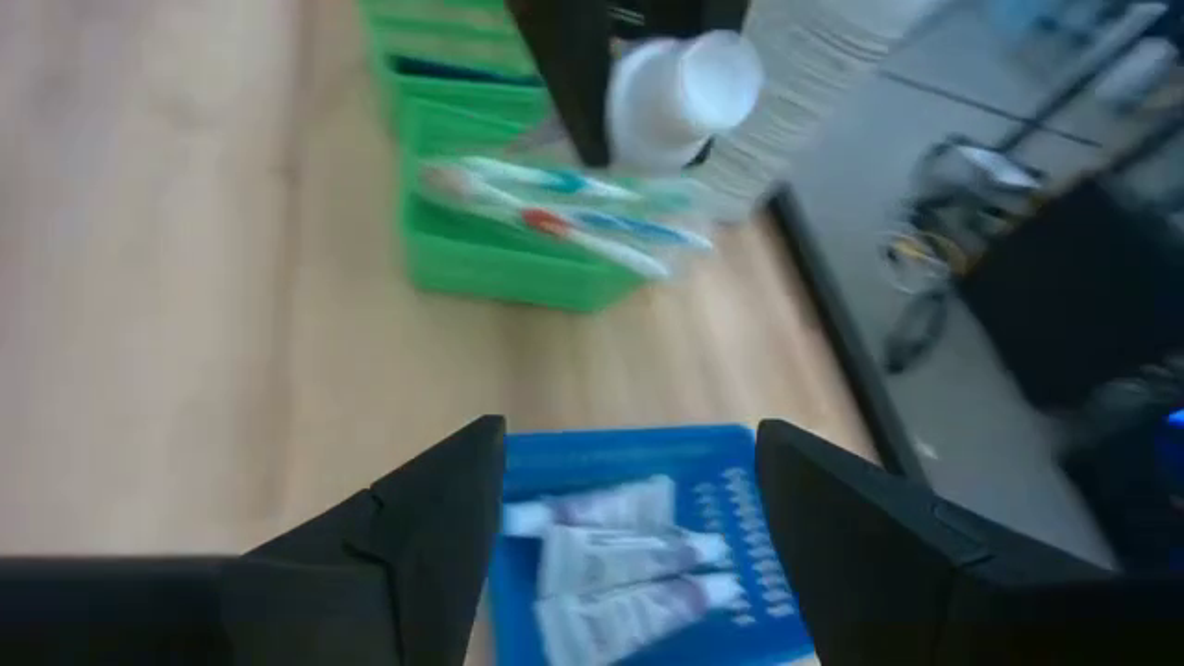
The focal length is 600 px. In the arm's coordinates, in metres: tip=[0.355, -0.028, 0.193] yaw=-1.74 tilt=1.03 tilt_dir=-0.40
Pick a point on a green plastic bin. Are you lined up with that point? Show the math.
Green plastic bin: pixel (528, 259)
Going straight down, the gripper lands at: (446, 632)
Error right in the image ≈ 0.009 m
Error up in the image ≈ 0.175 m
Image right, in the arm's axes = (cos(yaw), sin(yaw)) = (cos(-1.74), sin(-1.74)) = (-0.168, -0.986)
Image up, in the arm's axes = (-sin(yaw), cos(yaw)) = (0.986, -0.168)
Move = error right × image right + error up × image up = 0.009 × (-0.168, -0.986) + 0.175 × (0.986, -0.168) = (0.171, -0.038) m
Goal = tip + move = (0.355, -0.028) + (0.171, -0.038) = (0.526, -0.066) m
Length of the move = √(0.171² + (-0.038)²) = 0.175 m
Lined up (within 0.02 m)? 0.175 ≥ 0.02, so no
